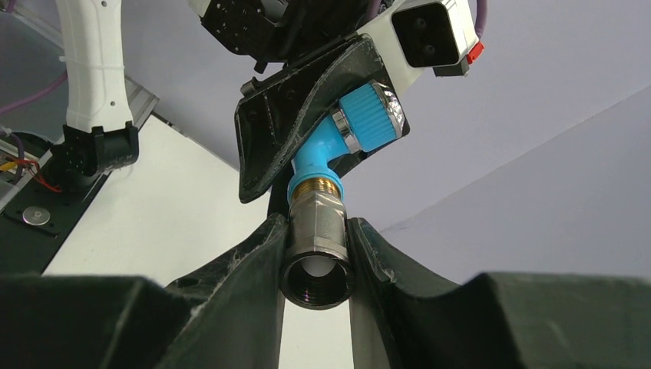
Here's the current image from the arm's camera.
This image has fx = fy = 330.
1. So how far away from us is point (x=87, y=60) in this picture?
40.1 cm
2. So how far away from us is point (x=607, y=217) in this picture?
63.7 cm
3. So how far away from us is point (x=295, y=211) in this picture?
13.3 cm
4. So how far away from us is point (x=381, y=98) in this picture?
18.7 cm
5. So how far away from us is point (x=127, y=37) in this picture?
64.8 cm
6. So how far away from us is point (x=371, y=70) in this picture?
21.0 cm
